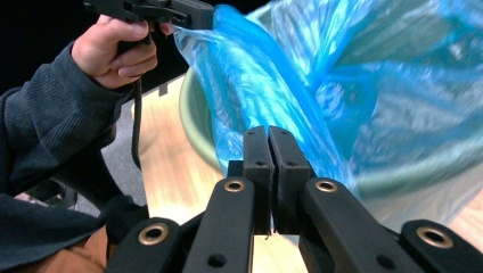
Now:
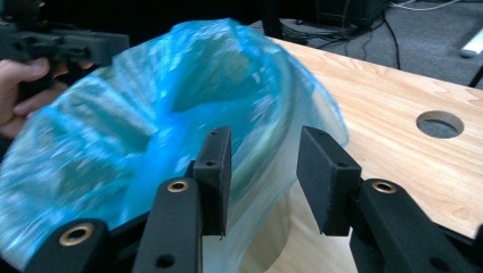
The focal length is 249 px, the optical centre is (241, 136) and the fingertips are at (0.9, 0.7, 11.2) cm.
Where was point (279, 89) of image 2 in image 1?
out of view
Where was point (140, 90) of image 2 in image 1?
[300, 40]
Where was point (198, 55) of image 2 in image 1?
[385, 13]
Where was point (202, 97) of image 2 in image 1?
[367, 60]
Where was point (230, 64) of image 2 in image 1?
[422, 29]
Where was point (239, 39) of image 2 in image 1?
[450, 2]
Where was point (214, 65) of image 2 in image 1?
[399, 28]
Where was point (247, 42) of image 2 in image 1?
[465, 7]
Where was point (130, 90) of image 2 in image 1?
[288, 38]
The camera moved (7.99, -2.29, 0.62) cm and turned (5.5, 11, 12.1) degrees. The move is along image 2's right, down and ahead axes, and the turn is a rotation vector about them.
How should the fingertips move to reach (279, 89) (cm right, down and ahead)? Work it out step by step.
Same point in image 1: out of view, so can't triangulate
Depth ≈ 14.8 cm
Right of the camera = (x - centre x) · depth / focal length = (279 - 241) · 14.8 / 249 = 2.3 cm
Down from the camera = (y - centre y) · depth / focal length = (89 - 136) · 14.8 / 249 = -2.8 cm
From the fingertips = (right, down, depth) - fingertips = (2.3, -2.8, 14.8) - (0.9, 0.7, 11.2) = (1.4, -3.5, 3.6) cm
Would the fingertips close on that exact spot? no
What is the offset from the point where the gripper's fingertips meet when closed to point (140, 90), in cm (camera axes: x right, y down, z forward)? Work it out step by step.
Same point in image 1: (300, 40)
Lens distortion: small
Without the rotation = (300, 40) rotated by (-5.5, -11, -12.1) degrees = (233, 63)
Disparity in x = 233 - 140 = 93 px
Pixels from centre = 233 - 241 = -8 px
Depth = (focal length · move right - pixels from centre · move ahead) / disparity = (249 · 7.99 - (-8) · 0.62) / 93 = (1989.51 - (-4.96)) / 93 = 1994.47 / 93 = 21.4 cm
Right of the camera = (x - centre x) · depth / focal length = (140 - 241) · 21.4 / 249 = -8.7 cm
Down from the camera = (y - centre y) · depth / focal length = (90 - 136) · 21.4 / 249 = -4.0 cm
From the fingertips = (right, down, depth) - fingertips = (-8.7, -4.0, 21.4) - (0.9, 0.7, 11.2) = (-9.6, -4.7, 10.2) cm
Would the fingertips close on that exact spot? no
